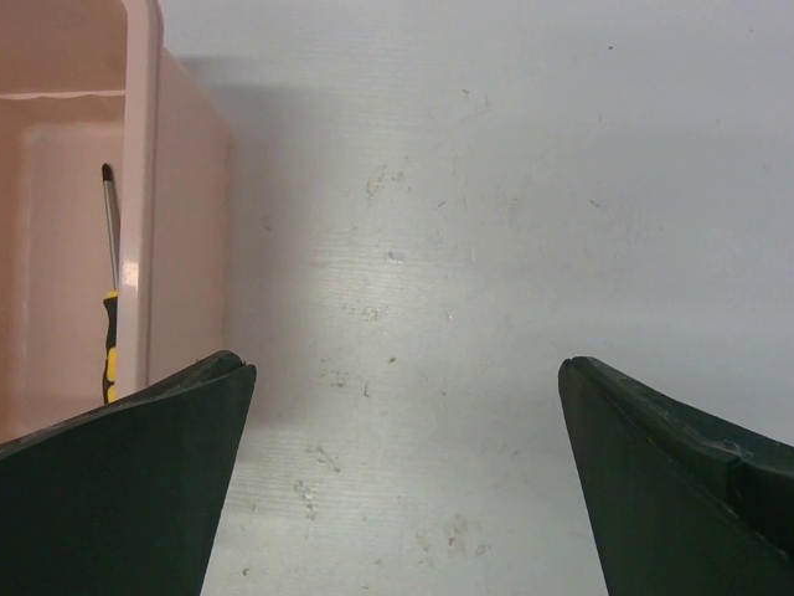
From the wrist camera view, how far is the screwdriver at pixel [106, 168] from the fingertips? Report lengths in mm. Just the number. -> 360
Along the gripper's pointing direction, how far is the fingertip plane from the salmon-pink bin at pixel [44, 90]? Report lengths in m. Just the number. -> 0.265
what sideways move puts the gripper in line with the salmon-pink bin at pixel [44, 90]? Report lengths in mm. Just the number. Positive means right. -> -252
